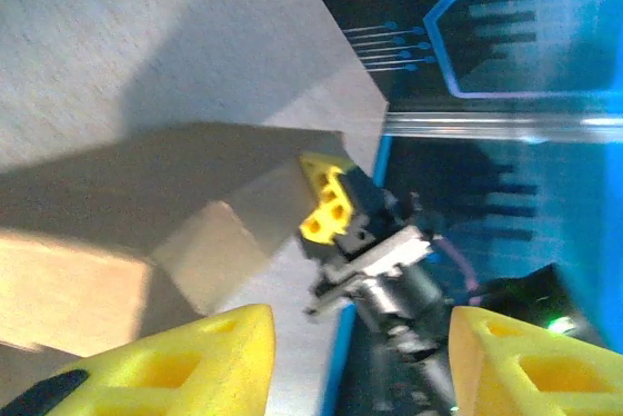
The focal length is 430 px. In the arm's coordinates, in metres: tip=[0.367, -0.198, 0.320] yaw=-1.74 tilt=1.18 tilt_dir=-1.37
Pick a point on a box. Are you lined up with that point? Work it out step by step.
Box: at (189, 215)
Spot straight below the gripper: left of the picture
Gap right in the picture ~ 0.059 m
Gap up in the picture ~ 0.001 m
Picture right, in the arm's axes = (cos(yaw), sin(yaw)) = (cos(-1.74), sin(-1.74)) = (-0.168, -0.986)
Picture up, in the arm's axes = (-sin(yaw), cos(yaw)) = (0.986, -0.168)
Move = gap right * picture right + gap up * picture up = 0.059 * (-0.168, -0.986) + 0.001 * (0.986, -0.168) = (-0.009, -0.058) m
New position = tip + move = (0.367, -0.198) + (-0.009, -0.058) = (0.358, -0.256) m
Distance to move = sqrt((-0.009)**2 + (-0.058)**2) = 0.059 m
Lined up (within 0.02 m)? 0.059 >= 0.02, so no
